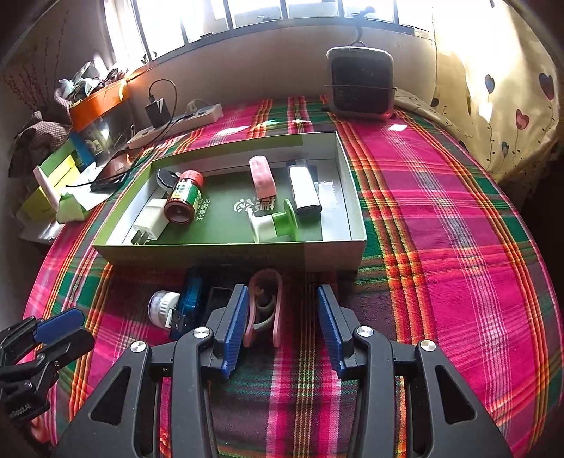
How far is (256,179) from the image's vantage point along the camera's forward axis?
0.629ft

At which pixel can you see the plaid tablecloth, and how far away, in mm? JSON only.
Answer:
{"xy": [440, 218], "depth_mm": 161}

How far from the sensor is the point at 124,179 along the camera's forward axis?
307 mm

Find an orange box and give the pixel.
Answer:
[98,102]

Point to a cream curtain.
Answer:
(507, 87)

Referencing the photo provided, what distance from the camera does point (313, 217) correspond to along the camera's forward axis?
182mm

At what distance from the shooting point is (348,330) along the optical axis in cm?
7.8

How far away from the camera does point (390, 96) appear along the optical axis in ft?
0.87

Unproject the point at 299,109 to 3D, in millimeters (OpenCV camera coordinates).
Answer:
(38, -256, 384)

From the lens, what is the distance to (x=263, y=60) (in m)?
0.41

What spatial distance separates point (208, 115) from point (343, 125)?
284 millimetres

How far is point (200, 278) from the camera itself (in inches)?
5.37

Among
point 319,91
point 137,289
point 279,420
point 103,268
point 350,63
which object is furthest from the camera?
point 319,91

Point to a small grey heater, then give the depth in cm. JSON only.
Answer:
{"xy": [362, 82], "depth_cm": 26.5}

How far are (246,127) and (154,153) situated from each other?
0.652 ft

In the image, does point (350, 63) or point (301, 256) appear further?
point (350, 63)

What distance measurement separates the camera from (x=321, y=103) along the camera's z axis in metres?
0.40

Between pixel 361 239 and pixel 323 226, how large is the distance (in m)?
0.06

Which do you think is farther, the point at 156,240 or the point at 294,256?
the point at 156,240

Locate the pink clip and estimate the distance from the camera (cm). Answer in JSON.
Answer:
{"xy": [265, 310], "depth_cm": 12.7}

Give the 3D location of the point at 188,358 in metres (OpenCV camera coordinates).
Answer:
(-0.032, 0.042, 0.061)

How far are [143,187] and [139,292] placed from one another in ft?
0.48
